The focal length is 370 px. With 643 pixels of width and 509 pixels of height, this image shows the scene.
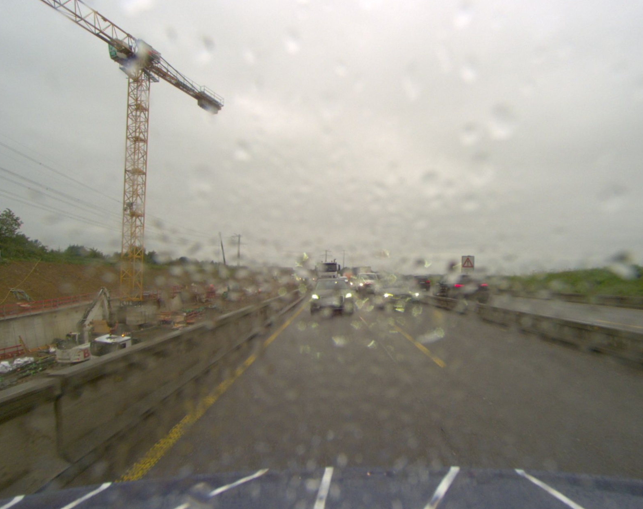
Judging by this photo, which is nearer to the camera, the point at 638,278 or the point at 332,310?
the point at 332,310

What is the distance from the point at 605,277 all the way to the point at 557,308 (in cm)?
1546

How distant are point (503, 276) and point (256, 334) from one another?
145 ft

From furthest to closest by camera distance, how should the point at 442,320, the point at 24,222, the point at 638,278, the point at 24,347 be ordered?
the point at 24,222 → the point at 24,347 → the point at 638,278 → the point at 442,320

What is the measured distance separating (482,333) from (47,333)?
50540 mm

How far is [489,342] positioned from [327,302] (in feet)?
23.5

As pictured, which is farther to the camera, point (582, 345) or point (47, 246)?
point (47, 246)

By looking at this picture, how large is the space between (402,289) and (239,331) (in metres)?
11.0

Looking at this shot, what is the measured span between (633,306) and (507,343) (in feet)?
35.2

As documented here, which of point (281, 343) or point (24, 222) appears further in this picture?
point (24, 222)

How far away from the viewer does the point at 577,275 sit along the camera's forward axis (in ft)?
104

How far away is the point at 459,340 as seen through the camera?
351 inches

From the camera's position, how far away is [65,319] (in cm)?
4734

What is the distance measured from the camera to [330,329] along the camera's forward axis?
11.7m

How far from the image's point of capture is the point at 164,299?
75.5m

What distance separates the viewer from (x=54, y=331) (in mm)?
45221

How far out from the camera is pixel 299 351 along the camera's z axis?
832 centimetres

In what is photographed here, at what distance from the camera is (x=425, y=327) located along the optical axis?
37.0 ft

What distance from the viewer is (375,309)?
18.0 meters

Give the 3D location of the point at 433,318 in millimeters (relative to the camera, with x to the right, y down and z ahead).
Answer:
(4265, 2436, 13792)

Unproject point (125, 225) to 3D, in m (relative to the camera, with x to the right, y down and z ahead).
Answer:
(-22.48, -3.23, 43.67)

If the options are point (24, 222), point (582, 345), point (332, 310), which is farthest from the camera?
point (24, 222)

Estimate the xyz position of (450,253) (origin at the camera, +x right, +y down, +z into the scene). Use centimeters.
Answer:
(1368, -2, 3880)
